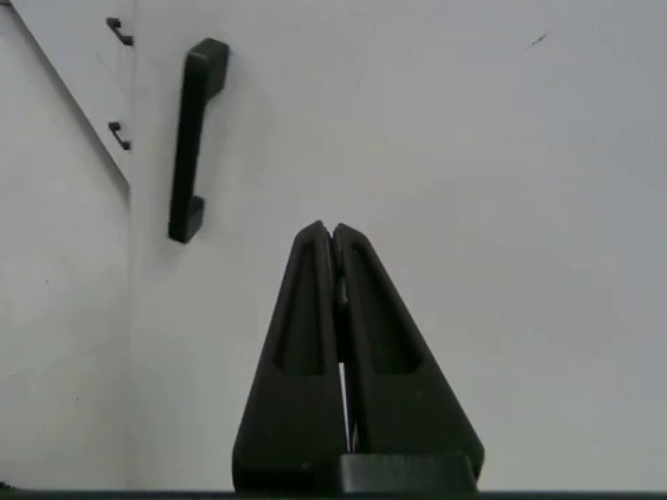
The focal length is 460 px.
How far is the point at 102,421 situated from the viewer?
69.5 cm

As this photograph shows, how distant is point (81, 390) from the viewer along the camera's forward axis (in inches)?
28.10

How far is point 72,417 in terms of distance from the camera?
673 mm

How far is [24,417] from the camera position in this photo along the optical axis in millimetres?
651

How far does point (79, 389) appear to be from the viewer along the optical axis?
2.339 feet

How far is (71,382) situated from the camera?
70.9cm
